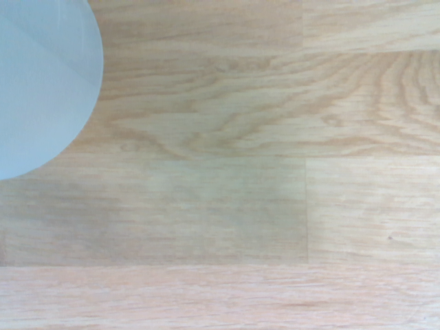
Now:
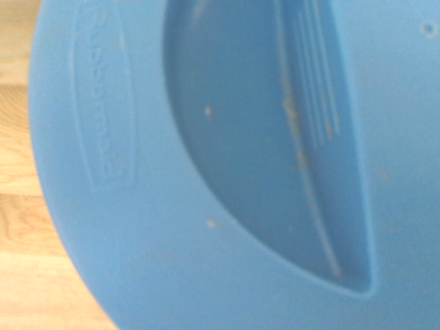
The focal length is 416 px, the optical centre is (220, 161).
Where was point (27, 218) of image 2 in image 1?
out of view
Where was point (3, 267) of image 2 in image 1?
out of view
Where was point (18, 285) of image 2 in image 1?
out of view
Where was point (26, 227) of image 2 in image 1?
out of view
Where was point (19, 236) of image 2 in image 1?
out of view
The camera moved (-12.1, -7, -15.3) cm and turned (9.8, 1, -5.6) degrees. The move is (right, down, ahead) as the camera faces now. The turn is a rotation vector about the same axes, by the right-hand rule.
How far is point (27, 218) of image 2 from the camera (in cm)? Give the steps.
In image 1: out of view, so can't triangulate
Depth by eye: about 37.1 cm
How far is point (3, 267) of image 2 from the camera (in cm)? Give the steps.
In image 1: out of view, so can't triangulate
Depth by eye: about 36.3 cm
